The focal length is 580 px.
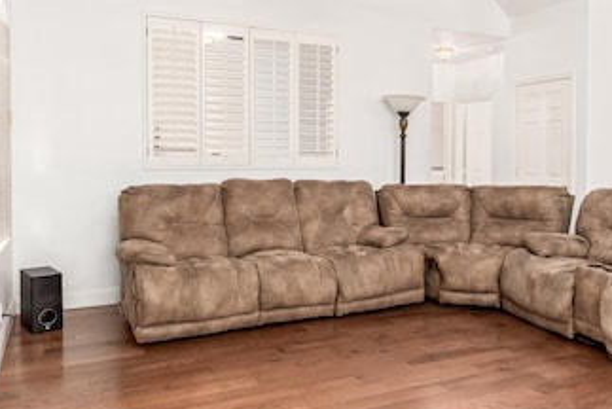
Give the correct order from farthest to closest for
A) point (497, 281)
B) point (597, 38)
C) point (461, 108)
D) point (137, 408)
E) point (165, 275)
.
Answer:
point (461, 108)
point (597, 38)
point (497, 281)
point (165, 275)
point (137, 408)

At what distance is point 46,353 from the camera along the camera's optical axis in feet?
11.9

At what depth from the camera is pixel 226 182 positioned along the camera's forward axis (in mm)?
4625

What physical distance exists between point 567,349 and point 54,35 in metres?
4.25

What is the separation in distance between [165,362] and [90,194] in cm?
181

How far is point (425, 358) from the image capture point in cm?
345

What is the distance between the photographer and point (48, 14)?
14.7 feet

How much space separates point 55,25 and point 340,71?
2481 millimetres

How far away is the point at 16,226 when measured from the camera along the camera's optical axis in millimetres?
4509

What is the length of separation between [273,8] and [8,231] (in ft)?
9.29

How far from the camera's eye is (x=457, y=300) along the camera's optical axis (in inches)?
179

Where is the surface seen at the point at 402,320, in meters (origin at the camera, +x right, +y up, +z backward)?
(0.71, -0.83, -4.25)

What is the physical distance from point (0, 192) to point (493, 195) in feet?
12.2

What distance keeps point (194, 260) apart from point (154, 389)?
3.98 feet

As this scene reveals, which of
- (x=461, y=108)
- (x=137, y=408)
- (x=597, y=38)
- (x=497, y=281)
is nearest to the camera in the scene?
(x=137, y=408)

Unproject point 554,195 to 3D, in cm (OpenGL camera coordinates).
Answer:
(201, 7, -460)

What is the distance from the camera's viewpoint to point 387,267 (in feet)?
14.5

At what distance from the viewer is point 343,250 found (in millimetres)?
4570

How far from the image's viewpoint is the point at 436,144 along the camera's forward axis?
849 centimetres

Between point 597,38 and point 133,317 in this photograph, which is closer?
point 133,317

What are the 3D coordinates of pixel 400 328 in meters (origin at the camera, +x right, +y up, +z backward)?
(0.66, -0.85, -4.06)

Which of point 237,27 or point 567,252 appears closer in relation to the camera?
point 567,252

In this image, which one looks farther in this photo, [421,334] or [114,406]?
[421,334]
